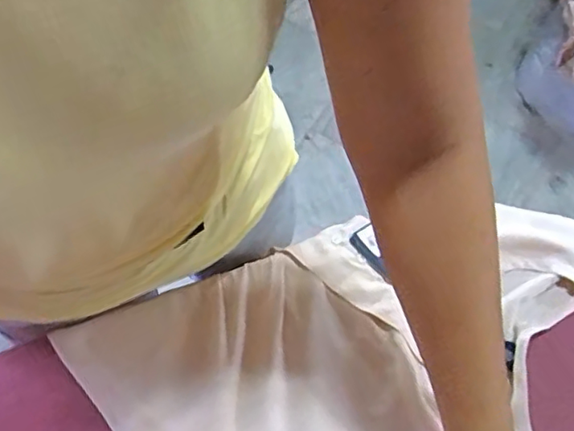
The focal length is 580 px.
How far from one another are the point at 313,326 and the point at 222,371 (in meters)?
0.09

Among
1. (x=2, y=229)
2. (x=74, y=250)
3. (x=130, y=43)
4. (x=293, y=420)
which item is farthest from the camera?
(x=293, y=420)

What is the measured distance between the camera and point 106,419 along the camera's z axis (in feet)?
1.64

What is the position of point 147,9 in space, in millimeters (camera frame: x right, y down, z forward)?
(-54, -81, 227)

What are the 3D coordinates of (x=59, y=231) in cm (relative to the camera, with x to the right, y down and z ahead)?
(-13.4, 0.9, 34.5)

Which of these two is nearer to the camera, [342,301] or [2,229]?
[2,229]

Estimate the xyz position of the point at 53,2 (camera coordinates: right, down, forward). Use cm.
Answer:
(-8.4, -7.7, 20.9)

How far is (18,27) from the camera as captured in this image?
8.29 inches

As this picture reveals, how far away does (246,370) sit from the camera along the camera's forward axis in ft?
1.69

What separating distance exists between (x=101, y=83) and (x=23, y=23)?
0.04 meters

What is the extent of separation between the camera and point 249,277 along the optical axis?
21.92 inches

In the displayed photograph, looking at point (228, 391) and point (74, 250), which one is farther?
point (228, 391)

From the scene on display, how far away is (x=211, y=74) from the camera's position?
0.866 feet

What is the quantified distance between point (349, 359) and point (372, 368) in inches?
0.87

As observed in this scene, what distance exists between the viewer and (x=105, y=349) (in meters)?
0.54

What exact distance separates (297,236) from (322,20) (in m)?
0.38

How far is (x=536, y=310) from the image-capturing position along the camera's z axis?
521 millimetres

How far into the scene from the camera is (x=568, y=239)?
548 mm

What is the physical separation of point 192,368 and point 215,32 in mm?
355

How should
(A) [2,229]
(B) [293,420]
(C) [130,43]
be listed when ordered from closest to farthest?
1. (C) [130,43]
2. (A) [2,229]
3. (B) [293,420]

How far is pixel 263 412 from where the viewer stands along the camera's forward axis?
0.50 meters

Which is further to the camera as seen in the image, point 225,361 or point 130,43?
point 225,361

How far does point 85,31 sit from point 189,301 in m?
0.37
